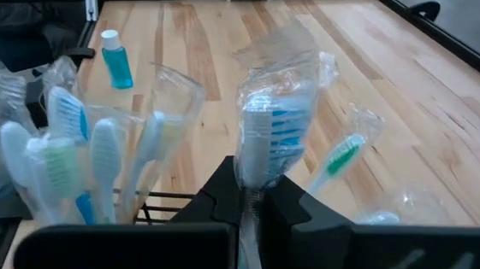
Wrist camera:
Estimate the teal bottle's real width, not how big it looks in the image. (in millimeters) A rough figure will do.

around 33 mm

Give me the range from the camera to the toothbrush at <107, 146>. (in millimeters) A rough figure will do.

around 127 mm

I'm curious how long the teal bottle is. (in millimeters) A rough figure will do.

around 92 mm

